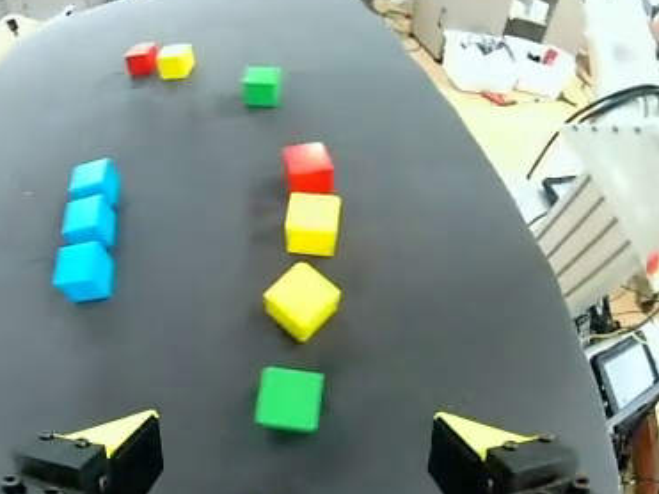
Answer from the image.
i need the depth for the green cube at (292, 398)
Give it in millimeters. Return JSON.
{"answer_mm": 178}
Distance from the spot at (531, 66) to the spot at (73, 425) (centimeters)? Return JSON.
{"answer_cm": 230.5}
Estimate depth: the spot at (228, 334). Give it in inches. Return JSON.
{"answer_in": 8.8}
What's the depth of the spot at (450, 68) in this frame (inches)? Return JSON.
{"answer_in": 68.2}
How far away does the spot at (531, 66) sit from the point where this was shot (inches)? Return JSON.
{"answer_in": 66.8}
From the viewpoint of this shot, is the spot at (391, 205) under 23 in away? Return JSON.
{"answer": true}
